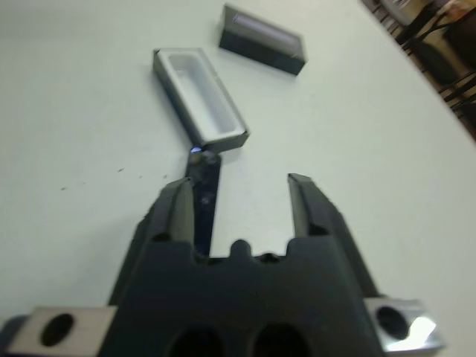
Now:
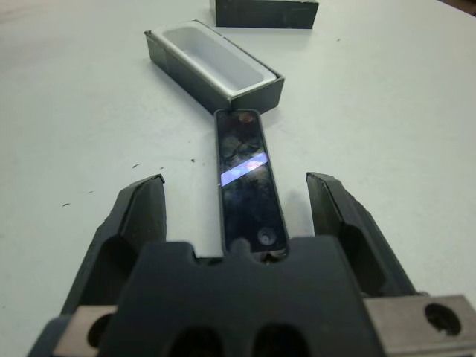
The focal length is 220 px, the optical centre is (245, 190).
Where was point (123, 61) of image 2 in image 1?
[124, 61]
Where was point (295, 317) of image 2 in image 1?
on the gripper
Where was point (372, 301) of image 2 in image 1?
on the gripper
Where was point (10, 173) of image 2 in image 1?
[8, 145]
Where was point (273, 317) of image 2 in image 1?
on the gripper
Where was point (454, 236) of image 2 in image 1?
hidden
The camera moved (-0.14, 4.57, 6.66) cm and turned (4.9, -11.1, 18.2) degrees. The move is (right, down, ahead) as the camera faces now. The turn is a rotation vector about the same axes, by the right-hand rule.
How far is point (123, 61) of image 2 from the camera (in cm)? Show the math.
Match in image 1: (124, 61)
Lens distortion: small
With the camera's turn undone = (124, 61) rotated by (-4.9, 11.1, -18.2) degrees = (151, 127)
Disparity in y = 127 - 61 = 66 px
Pixels from centre = 127 - 190 = -63 px
Depth = (focal length * move down - pixels from centre * move ahead) / disparity = (220 * 4.57 - (-63) * 6.66) / 66 = (1005.4 - (-419.58)) / 66 = 1424.98 / 66 = 21.6 cm
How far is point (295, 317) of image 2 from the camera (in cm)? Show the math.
Match in image 1: it moves with the camera, so can't triangulate
Depth by eye ~ 4.5 cm
